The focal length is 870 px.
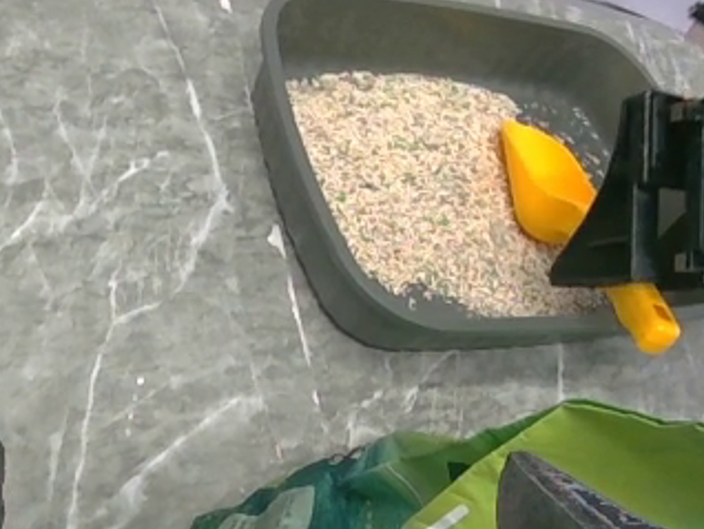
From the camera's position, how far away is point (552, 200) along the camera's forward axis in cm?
61.0

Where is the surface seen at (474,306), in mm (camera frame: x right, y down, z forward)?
(80, 29, 578)

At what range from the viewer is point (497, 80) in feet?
2.336

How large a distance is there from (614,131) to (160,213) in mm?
405

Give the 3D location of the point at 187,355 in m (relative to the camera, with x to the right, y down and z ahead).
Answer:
(-0.089, 0.049, 0.459)

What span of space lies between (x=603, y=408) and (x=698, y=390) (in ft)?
1.584

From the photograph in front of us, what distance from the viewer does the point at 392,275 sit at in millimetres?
557

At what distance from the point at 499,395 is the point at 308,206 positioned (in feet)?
0.575

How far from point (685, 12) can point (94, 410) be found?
2.560 ft

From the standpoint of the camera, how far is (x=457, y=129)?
0.659 meters

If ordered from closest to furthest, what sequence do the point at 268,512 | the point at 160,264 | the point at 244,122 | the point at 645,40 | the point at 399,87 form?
the point at 268,512 < the point at 160,264 < the point at 244,122 < the point at 399,87 < the point at 645,40

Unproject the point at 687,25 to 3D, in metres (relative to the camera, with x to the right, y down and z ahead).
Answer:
(0.349, -0.247, 0.967)

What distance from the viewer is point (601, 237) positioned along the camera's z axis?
1.687 ft

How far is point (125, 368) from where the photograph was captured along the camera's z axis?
0.438m

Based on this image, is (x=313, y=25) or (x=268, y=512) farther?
(x=313, y=25)

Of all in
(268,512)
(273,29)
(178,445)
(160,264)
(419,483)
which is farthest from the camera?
(273,29)

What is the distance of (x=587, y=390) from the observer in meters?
0.590

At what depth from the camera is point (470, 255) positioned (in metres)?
0.598

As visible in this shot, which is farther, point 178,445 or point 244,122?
point 244,122

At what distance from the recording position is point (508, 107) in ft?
2.328

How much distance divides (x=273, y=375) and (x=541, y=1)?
52.0 centimetres

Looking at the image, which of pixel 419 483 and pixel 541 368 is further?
pixel 541 368

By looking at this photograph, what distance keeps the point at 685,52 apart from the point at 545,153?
1.157ft
